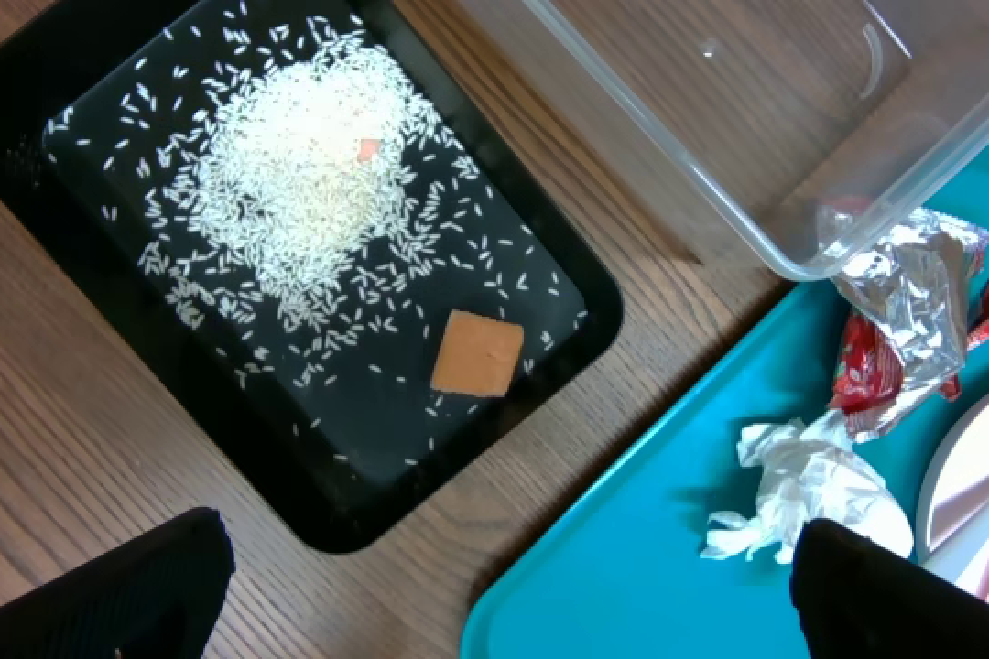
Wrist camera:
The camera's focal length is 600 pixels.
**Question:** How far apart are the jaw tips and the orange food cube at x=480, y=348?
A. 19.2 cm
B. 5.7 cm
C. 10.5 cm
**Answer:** A

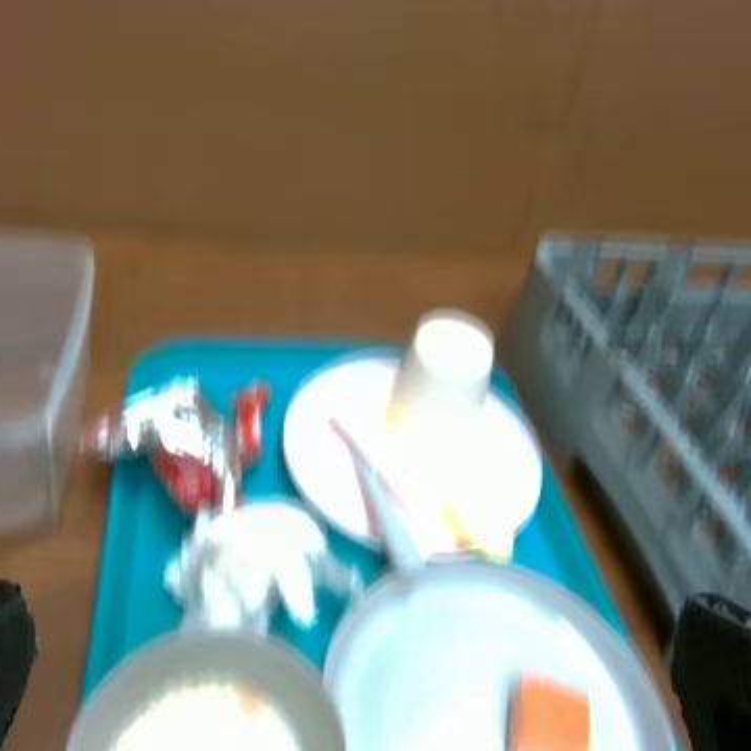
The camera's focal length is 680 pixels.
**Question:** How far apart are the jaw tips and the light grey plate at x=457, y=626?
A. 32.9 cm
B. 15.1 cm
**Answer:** A

